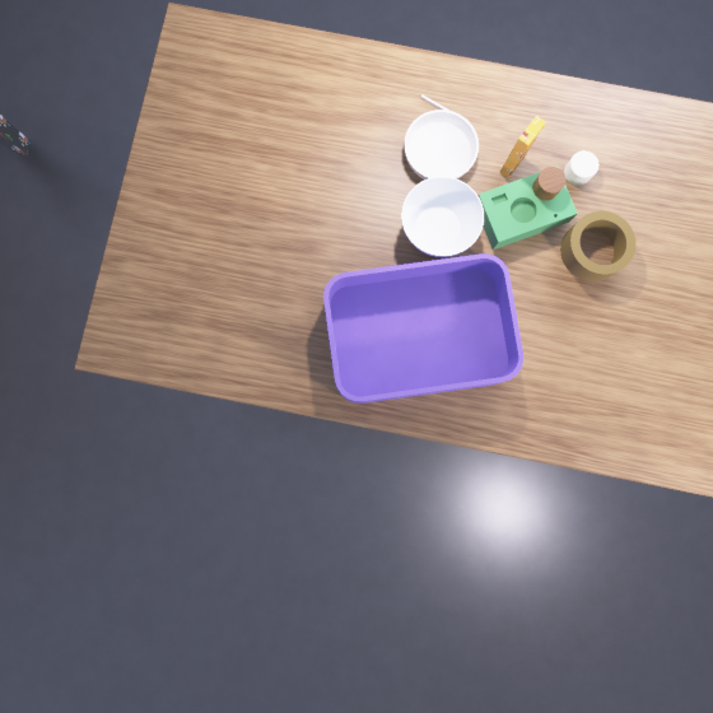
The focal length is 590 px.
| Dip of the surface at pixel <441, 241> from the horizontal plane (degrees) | 1 |
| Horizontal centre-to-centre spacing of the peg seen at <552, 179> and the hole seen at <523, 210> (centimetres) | 5.4 |
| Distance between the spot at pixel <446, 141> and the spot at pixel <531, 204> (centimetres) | 18.5 |
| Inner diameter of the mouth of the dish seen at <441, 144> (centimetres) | 11.8 |
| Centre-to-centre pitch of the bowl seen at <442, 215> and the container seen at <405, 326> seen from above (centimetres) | 18.5 |
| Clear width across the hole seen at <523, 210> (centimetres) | 4.4 |
